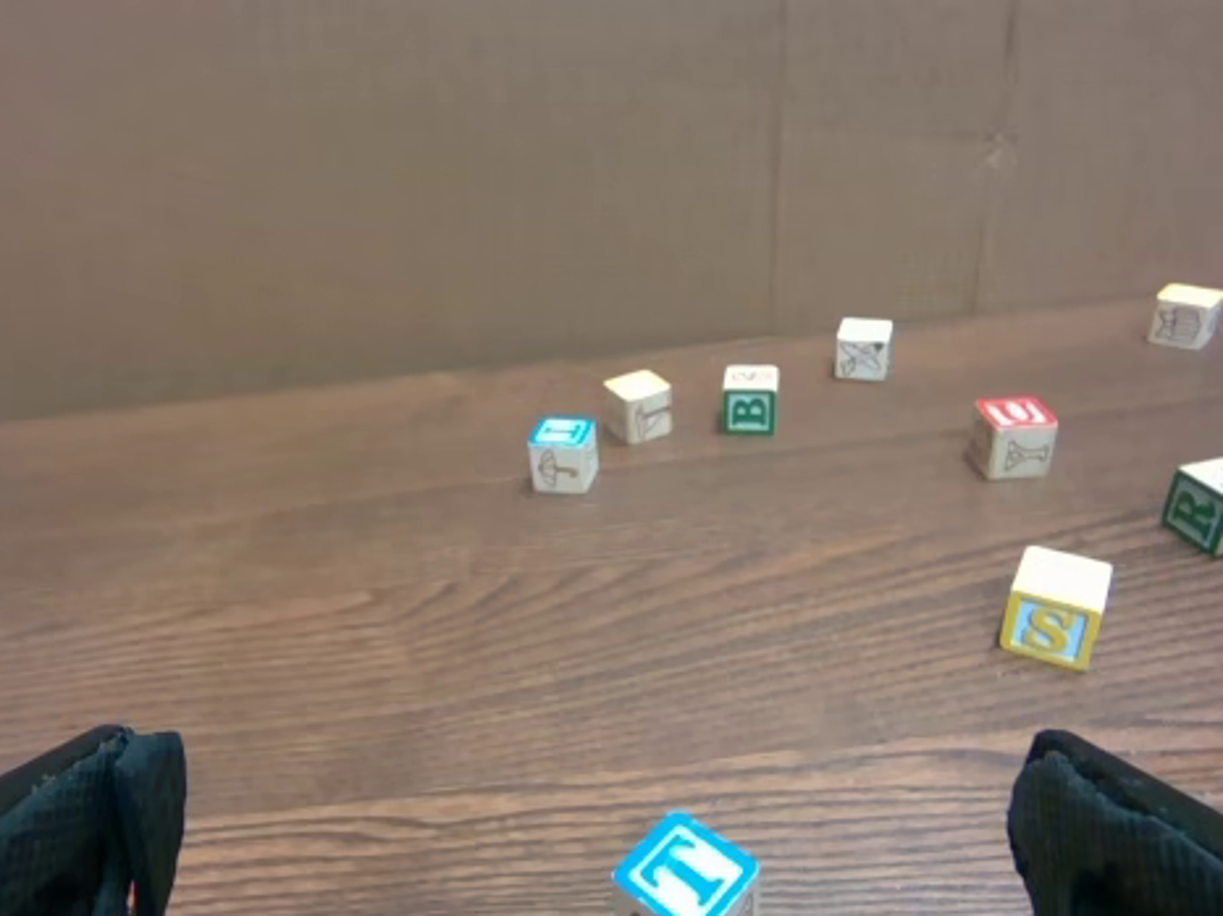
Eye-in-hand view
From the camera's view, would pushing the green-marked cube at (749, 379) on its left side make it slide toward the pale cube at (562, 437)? No
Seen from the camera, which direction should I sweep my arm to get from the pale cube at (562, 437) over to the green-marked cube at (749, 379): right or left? Right
